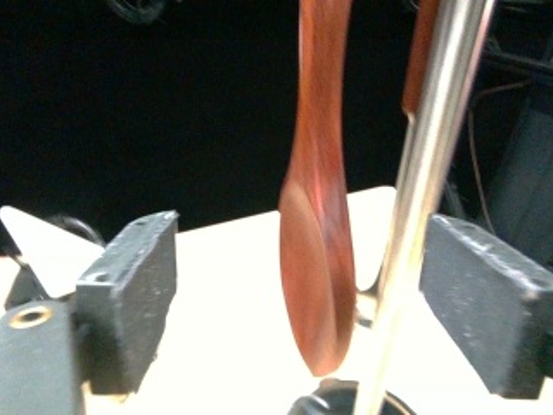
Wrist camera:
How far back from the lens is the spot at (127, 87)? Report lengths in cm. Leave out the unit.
98.5

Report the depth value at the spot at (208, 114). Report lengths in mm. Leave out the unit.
1104

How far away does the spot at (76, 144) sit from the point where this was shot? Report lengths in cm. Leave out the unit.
101.5

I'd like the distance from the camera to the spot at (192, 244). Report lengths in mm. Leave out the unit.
547

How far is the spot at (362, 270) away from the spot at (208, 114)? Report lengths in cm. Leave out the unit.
76.0

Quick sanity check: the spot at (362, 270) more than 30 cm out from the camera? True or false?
true

